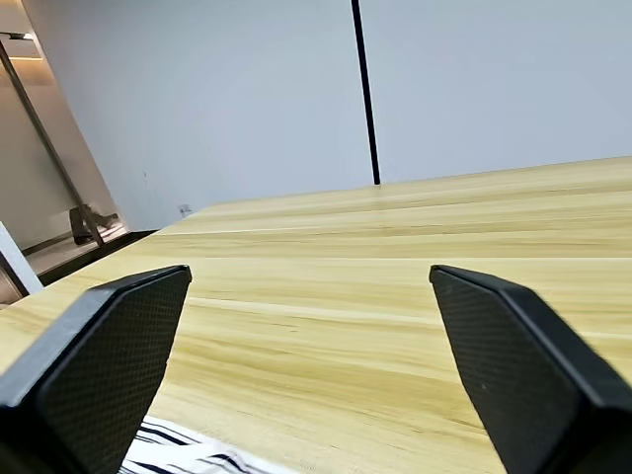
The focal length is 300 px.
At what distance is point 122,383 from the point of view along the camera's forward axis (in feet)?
0.221

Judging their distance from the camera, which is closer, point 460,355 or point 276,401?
point 460,355

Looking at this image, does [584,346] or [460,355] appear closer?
[584,346]

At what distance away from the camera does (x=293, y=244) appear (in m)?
0.540

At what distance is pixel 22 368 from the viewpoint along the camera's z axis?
52 millimetres

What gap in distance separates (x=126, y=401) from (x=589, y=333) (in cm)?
31.2

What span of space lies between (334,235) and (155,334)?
0.467m

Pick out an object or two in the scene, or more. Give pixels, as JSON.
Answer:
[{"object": "shirt", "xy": [188, 451]}]

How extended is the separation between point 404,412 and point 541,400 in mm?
178

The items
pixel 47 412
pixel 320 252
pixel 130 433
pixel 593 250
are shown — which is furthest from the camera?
pixel 320 252

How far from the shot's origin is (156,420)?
254 mm

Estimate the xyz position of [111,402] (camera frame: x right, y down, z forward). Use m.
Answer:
(-0.044, 0.032, 0.064)

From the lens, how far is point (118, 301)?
0.067 meters

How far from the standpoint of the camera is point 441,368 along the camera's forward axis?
0.774ft

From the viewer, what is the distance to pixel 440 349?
25.4 centimetres

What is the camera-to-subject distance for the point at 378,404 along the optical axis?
0.221 metres

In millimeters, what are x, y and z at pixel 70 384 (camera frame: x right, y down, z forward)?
(-45, 24, 54)
